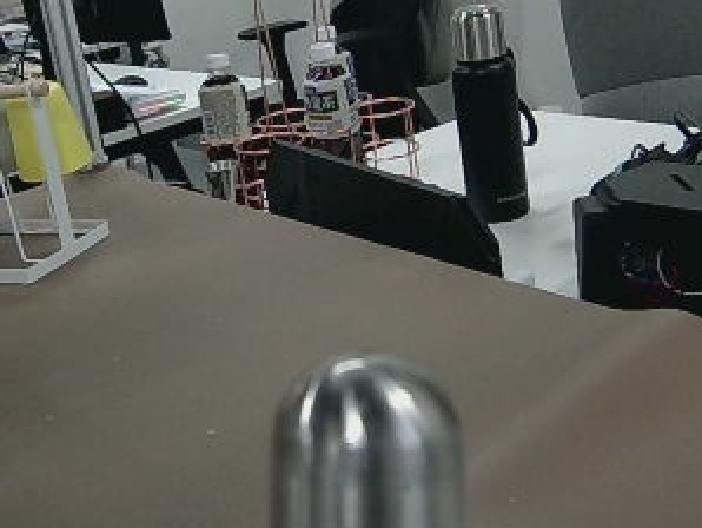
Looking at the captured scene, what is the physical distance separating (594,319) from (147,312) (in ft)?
1.166

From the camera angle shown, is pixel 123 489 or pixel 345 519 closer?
pixel 345 519

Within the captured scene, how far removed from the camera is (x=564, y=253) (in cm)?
115.2

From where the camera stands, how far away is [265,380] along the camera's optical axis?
0.747m

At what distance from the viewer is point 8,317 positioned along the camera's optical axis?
924mm

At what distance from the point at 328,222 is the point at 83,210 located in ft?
0.934

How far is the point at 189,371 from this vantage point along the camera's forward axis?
776 millimetres

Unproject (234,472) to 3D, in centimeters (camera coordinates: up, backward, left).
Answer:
(-12.0, -64.4, 6.8)

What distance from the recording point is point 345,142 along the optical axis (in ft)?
4.325

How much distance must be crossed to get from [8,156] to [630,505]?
0.736 metres

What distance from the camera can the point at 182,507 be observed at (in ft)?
2.025

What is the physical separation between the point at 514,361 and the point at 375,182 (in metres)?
0.317

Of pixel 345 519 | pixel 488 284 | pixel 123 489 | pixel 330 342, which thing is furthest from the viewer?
pixel 488 284

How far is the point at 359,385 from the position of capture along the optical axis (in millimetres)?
113

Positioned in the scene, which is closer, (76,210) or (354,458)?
(354,458)

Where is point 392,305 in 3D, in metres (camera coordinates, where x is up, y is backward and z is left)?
(-0.030, -0.829, -0.030)

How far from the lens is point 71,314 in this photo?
2.980 ft

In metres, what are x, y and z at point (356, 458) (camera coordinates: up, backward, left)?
(-0.019, -0.109, 0.000)

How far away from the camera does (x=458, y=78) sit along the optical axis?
1.234 metres

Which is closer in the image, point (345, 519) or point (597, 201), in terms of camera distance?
point (345, 519)

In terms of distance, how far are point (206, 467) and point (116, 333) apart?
23.8 centimetres

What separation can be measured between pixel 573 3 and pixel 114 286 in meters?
1.481

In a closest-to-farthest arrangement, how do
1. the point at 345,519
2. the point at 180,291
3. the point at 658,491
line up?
the point at 345,519 < the point at 658,491 < the point at 180,291
